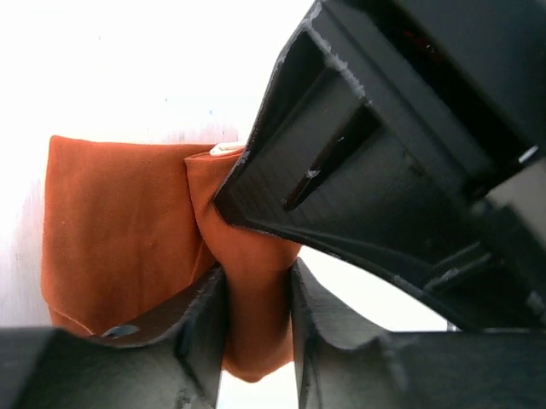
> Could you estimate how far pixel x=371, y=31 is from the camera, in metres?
0.055 metres
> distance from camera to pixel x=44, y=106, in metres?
0.106 metres
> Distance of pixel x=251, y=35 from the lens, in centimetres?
15.5 centimetres
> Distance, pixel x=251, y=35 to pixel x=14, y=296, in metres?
0.139 metres
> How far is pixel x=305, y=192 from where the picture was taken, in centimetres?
8.9 centimetres
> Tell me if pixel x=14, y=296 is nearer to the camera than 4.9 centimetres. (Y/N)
N
